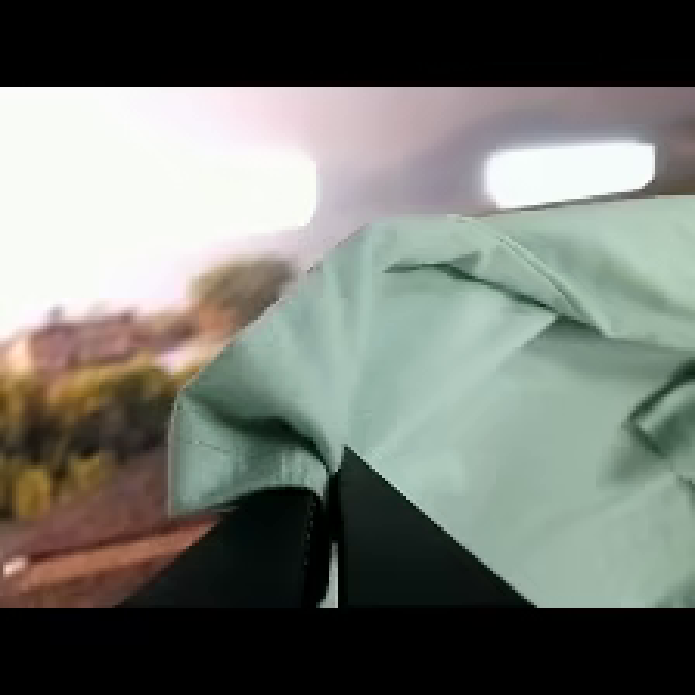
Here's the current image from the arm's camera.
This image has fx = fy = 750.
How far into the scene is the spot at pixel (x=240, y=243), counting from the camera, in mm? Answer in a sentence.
Seen from the camera, the spot at pixel (x=240, y=243) lies at a depth of 336 mm.

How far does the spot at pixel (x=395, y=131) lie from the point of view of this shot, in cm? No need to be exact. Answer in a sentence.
The camera is separated from the spot at pixel (x=395, y=131) by 38 cm.

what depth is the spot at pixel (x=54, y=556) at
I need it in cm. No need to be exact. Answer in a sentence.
Measured from the camera, the spot at pixel (x=54, y=556) is 30 cm away.

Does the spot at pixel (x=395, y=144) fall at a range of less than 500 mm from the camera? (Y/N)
Y

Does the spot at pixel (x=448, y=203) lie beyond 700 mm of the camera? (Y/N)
N

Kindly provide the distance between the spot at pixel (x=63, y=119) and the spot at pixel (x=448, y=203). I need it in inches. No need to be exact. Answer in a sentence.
From the spot at pixel (x=63, y=119) to the spot at pixel (x=448, y=203) it is 8 in.

